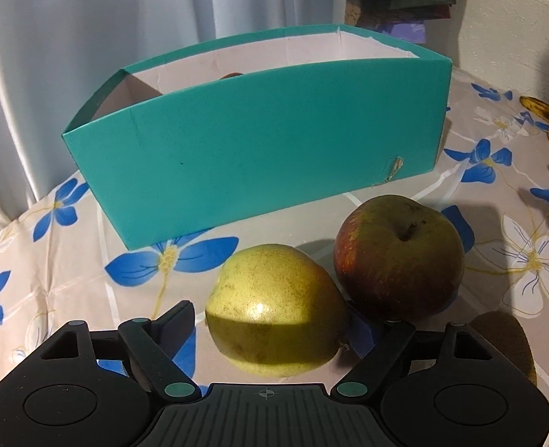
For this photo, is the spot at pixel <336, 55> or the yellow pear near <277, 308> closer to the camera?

yellow pear near <277, 308>

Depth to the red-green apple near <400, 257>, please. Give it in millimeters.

119

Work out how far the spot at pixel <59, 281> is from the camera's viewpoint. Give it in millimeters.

197

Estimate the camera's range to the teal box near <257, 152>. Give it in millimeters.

185

